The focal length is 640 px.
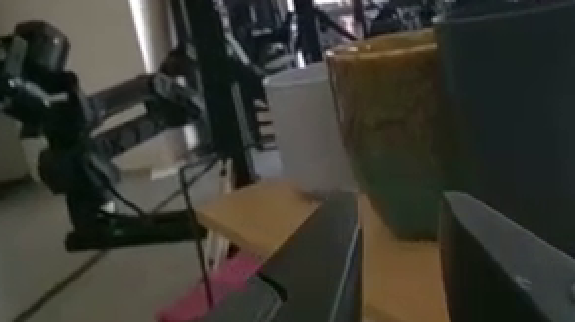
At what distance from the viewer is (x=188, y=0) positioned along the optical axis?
805 millimetres

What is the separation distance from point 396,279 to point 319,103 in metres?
0.16

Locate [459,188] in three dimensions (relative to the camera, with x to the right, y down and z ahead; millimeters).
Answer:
(94, 15, 342)

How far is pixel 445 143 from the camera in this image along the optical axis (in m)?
0.33

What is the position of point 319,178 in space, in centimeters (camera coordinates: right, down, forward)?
(2.5, 1.3, 48.1)

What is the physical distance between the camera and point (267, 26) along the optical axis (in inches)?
86.83

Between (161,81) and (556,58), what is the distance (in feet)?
2.93

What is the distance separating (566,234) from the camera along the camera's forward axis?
0.26m

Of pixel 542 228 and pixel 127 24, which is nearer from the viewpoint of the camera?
pixel 542 228

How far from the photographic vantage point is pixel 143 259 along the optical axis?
346.3 centimetres

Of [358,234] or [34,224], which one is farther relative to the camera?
[34,224]

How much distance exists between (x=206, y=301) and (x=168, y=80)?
51.9 cm

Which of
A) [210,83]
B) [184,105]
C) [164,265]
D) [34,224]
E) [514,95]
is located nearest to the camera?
[514,95]

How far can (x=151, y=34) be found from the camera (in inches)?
191.51

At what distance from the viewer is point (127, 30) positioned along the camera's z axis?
4696mm

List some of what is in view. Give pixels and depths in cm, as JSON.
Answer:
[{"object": "black cup", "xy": [528, 131], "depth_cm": 25.1}, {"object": "mustard mug", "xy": [388, 131], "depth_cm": 33.9}]

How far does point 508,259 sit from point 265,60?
2177 millimetres

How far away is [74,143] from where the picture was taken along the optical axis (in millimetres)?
923
